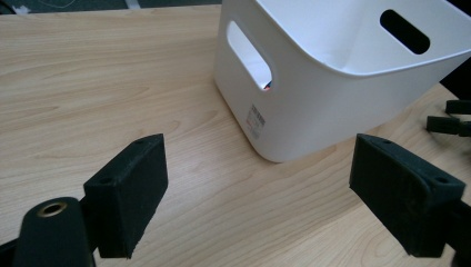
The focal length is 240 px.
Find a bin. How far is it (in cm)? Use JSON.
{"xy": [310, 100], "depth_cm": 18.3}
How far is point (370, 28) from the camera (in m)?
0.36
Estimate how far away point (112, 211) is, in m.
0.07
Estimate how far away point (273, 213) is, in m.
0.25
